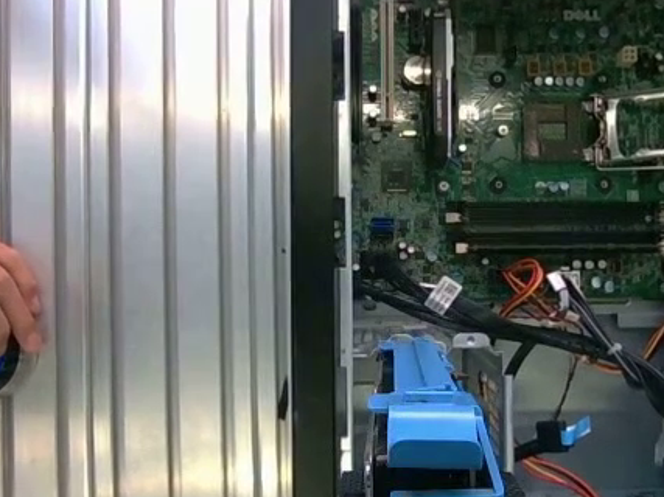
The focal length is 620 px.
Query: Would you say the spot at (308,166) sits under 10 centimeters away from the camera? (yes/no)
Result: no
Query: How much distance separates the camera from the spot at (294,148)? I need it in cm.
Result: Looks like 27.6 centimeters.
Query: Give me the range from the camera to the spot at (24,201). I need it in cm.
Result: Its depth is about 46.6 centimeters.
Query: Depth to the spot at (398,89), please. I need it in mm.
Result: About 429 millimeters from the camera.
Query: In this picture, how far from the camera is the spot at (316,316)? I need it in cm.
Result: The camera is 27.3 centimeters from the spot at (316,316).
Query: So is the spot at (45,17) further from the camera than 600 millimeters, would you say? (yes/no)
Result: no
